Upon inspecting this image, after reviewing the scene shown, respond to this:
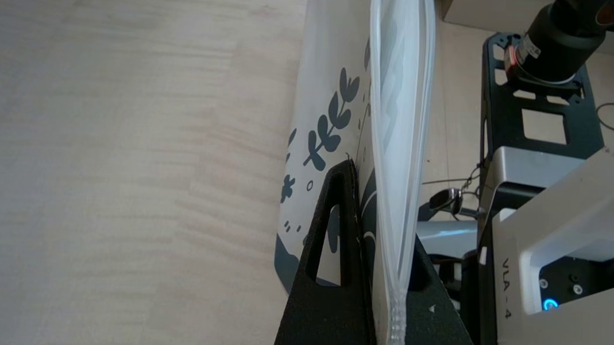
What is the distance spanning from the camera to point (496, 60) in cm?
53.5

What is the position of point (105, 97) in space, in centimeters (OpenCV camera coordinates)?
(-13.6, -5.1, 26.2)

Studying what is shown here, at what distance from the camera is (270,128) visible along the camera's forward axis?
26.7 cm

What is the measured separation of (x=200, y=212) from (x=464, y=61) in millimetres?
1378

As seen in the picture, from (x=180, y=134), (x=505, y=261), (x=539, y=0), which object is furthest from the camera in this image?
(x=539, y=0)

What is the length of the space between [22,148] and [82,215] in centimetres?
6.1

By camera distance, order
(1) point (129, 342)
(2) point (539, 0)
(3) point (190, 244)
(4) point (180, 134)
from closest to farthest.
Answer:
(1) point (129, 342), (3) point (190, 244), (4) point (180, 134), (2) point (539, 0)

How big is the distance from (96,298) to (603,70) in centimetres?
180.0

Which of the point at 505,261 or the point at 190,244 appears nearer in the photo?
the point at 190,244

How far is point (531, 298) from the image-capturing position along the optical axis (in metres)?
0.333

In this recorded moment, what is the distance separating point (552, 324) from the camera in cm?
23.9

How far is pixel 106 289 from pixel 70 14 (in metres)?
0.213

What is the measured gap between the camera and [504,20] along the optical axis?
4.589ft

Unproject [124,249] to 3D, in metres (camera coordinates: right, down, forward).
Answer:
(-0.104, 0.044, 0.217)

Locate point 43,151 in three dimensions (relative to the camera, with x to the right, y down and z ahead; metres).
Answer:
(-0.163, -0.013, 0.239)

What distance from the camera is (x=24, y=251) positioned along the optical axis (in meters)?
0.209

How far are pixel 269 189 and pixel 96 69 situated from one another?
151 mm

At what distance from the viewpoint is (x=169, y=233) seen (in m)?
0.224

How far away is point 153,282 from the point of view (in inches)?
8.23

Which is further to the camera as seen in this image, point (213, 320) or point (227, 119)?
point (227, 119)

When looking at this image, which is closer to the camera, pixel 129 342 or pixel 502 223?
pixel 129 342

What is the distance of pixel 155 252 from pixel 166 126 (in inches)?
3.45

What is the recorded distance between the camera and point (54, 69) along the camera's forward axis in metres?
0.267
